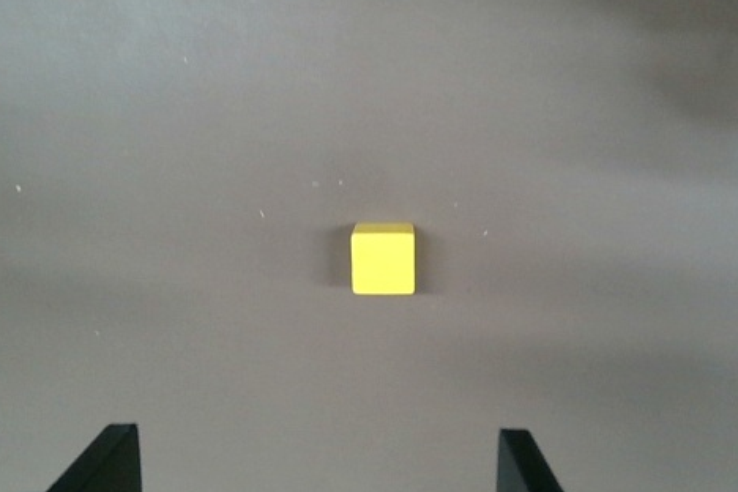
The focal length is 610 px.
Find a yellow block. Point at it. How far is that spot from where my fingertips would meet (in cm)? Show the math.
Where the fingertips would meet: at (324, 443), depth ~ 16.4 cm
Yellow block: at (383, 270), depth ~ 48.5 cm
Ahead = object depth - fingertip depth = 48.5 - 16.4 = 32.1 cm
Right of the fingertips ~ 2.6 cm
Down from the fingertips ~ -2.1 cm
Straight-line distance = sqrt(ahead**2 + right**2 + down**2) = sqrt(32.1**2 + 2.6**2 + (-2.1)**2) = 32.3 cm
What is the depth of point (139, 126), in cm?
52.2
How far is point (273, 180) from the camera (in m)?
0.524
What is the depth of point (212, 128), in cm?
51.9
